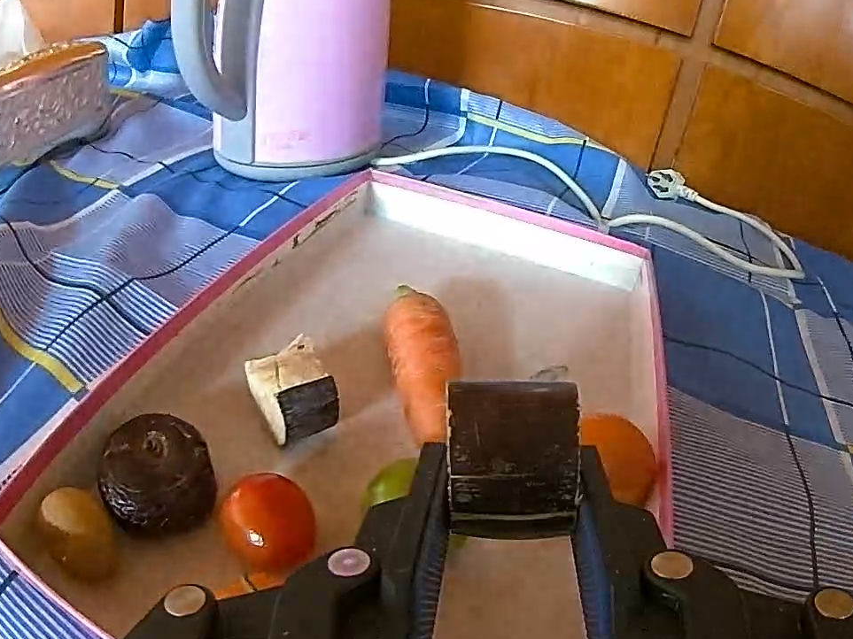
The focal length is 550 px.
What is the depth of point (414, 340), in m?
0.21
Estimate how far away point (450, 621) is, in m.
0.14
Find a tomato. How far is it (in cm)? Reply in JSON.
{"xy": [267, 516], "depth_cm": 13.2}
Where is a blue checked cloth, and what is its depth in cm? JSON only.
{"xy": [838, 348], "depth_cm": 35.1}
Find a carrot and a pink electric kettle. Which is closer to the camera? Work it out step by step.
Carrot: pixel (420, 340), depth ≈ 20.5 cm
Pink electric kettle: pixel (291, 80), depth ≈ 32.8 cm
Depths: 20.5 < 32.8
Closer: carrot
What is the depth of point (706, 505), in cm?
20.6
